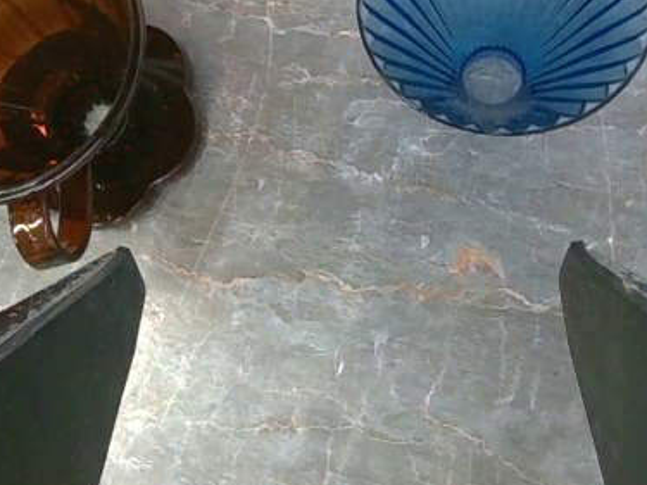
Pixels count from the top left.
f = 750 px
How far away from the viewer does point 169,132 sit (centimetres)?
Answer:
30.8 centimeters
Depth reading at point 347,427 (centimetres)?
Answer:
29.6 centimeters
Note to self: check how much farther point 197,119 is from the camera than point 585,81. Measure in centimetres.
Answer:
8.7 centimeters
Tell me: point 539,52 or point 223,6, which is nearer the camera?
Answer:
point 539,52
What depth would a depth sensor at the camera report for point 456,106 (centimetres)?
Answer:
26.8 centimeters
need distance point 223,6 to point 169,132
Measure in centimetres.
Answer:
6.7 centimeters
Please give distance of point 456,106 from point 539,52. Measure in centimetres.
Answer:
4.6 centimeters
